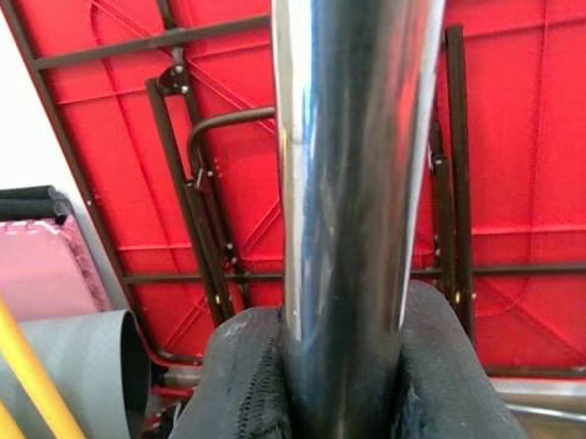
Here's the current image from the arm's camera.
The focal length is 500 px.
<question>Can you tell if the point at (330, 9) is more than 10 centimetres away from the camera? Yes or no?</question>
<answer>no</answer>
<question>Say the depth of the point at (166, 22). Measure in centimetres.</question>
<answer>70.0 centimetres</answer>
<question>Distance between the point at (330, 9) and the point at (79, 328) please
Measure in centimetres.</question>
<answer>95.3 centimetres</answer>
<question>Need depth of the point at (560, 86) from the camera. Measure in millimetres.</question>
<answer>642 millimetres</answer>
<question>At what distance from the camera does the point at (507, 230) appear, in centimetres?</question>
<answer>74.9 centimetres</answer>
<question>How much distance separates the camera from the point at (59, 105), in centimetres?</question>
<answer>81.2 centimetres</answer>
